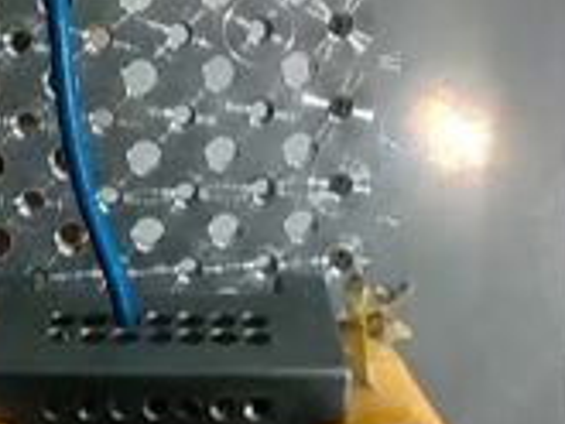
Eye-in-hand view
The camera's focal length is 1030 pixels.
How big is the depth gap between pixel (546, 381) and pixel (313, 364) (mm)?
186
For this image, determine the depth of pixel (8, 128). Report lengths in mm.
271
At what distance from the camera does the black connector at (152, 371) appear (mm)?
114
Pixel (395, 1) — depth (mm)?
280
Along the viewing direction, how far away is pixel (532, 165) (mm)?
293
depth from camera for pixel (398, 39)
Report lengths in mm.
282
